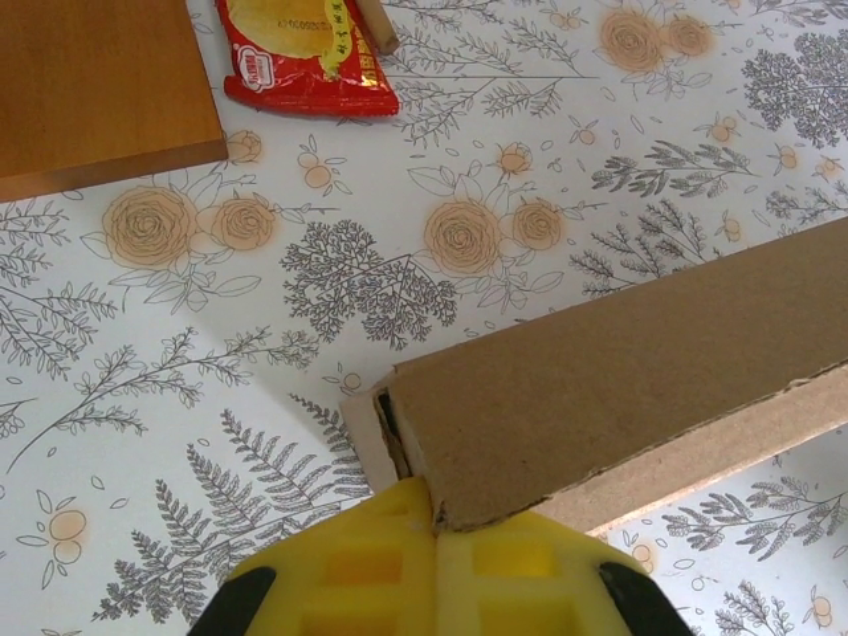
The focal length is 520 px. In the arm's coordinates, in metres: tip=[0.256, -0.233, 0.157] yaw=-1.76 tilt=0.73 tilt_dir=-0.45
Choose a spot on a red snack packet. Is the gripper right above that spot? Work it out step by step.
Red snack packet: at (306, 54)
Where the gripper would land: (366, 475)
Offset right in the image: about -0.034 m
Offset up in the image: about 0.193 m
Image right, in the arm's axes = (cos(yaw), sin(yaw)) = (cos(-1.76), sin(-1.76)) = (-0.188, -0.982)
Image up, in the arm's axes = (-sin(yaw), cos(yaw)) = (0.982, -0.188)
Move = offset right * image right + offset up * image up = -0.034 * (-0.188, -0.982) + 0.193 * (0.982, -0.188) = (0.196, -0.003) m
Goal = tip + move = (0.256, -0.233) + (0.196, -0.003) = (0.452, -0.236) m
Distance to move = sqrt(0.196^2 + (-0.003)^2) = 0.196 m
Lined up (within 0.02 m)? 0.196 >= 0.02, so no
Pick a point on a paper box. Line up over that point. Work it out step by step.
Paper box: at (623, 359)
Where the gripper would land: (366, 475)
Offset right in the image: about 0.036 m
Offset up in the image: about 0.027 m
Image right, in the arm's axes = (cos(yaw), sin(yaw)) = (cos(-1.76), sin(-1.76)) = (-0.188, -0.982)
Image up, in the arm's axes = (-sin(yaw), cos(yaw)) = (0.982, -0.188)
Move = offset right * image right + offset up * image up = 0.036 * (-0.188, -0.982) + 0.027 * (0.982, -0.188) = (0.020, -0.040) m
Goal = tip + move = (0.256, -0.233) + (0.020, -0.040) = (0.276, -0.273) m
Distance to move = sqrt(0.020^2 + (-0.040)^2) = 0.045 m
Lined up to begin with (within 0.02 m)? 0.045 >= 0.02, so no
